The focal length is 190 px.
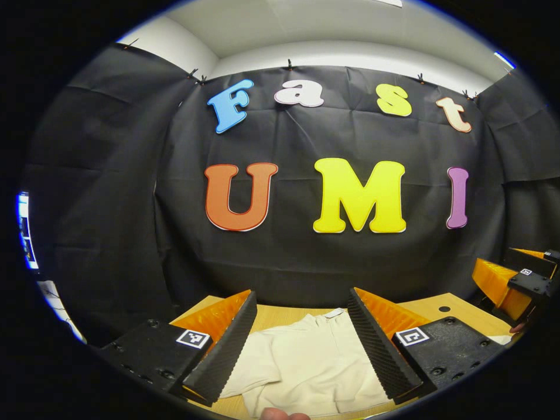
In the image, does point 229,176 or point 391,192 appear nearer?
point 391,192

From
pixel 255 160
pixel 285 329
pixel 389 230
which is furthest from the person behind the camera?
pixel 255 160

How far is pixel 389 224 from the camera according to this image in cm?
60.4

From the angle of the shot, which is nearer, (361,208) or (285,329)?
(285,329)

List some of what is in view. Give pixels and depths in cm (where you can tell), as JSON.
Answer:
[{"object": "wooden counter", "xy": [277, 316], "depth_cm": 58.8}, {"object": "cream short-sleeved shirt", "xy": [306, 365]}]

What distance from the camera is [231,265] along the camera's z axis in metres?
0.712

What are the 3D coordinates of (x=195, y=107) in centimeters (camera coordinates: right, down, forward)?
(-46.2, -60.2, 77.3)

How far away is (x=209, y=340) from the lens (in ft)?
0.214

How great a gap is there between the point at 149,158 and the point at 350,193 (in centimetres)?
90.2

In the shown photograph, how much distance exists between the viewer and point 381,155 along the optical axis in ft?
2.074

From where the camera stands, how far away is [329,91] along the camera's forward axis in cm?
69.5

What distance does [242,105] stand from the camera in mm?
758

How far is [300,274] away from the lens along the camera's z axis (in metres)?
0.666

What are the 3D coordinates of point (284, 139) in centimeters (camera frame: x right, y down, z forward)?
(1.1, -32.5, 71.7)

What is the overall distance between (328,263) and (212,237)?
1.544 feet

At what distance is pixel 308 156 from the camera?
2.237ft

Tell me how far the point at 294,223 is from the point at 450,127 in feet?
3.179

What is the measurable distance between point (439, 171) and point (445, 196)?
0.127m
